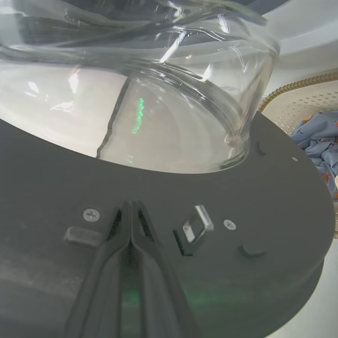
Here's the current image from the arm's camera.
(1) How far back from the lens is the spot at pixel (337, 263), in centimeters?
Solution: Roughly 47.1 cm.
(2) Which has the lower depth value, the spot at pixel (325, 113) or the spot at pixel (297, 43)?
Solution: The spot at pixel (297, 43) is the nearer one.
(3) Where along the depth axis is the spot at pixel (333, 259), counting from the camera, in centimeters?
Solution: 47.7 cm or so.
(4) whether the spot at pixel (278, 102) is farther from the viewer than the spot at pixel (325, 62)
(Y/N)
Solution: Y.
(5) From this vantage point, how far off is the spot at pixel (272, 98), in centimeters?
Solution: The spot at pixel (272, 98) sits about 47.1 cm away.
